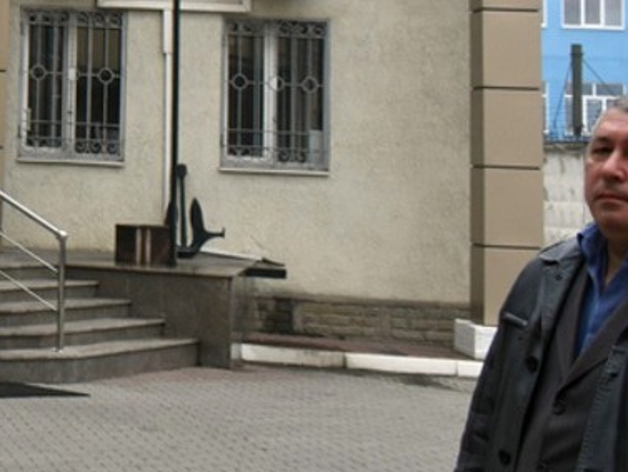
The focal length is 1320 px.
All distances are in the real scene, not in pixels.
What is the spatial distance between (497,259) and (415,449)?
4590mm

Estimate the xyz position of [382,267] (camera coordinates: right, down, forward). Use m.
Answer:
(0.73, 0.34, 14.19)

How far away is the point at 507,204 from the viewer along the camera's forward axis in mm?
12938

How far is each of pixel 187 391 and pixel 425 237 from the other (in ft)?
15.3

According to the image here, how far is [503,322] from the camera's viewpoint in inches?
123

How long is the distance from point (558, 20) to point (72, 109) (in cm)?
2750

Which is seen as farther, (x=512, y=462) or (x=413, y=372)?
(x=413, y=372)

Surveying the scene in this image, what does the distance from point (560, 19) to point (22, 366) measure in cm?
3166

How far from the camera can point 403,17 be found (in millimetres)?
14184

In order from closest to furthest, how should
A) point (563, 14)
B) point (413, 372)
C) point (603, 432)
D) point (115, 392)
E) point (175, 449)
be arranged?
point (603, 432)
point (175, 449)
point (115, 392)
point (413, 372)
point (563, 14)

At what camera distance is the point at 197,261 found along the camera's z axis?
13.1 m

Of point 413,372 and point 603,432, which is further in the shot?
point 413,372

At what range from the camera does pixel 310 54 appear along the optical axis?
14.3 metres

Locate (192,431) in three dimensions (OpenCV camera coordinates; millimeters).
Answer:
(-786, 1261, 8524)

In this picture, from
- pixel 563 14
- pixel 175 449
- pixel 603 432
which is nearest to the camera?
pixel 603 432

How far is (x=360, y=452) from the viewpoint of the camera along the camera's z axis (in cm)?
828

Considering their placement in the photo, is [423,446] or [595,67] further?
[595,67]

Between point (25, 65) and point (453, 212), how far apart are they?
15.9 feet

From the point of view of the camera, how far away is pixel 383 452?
8.37 m

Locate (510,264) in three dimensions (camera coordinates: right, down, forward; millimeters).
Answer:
(1898, 274, 12920)

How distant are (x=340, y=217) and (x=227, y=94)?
1.81 meters

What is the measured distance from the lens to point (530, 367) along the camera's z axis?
9.74ft

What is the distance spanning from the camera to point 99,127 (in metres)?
14.1
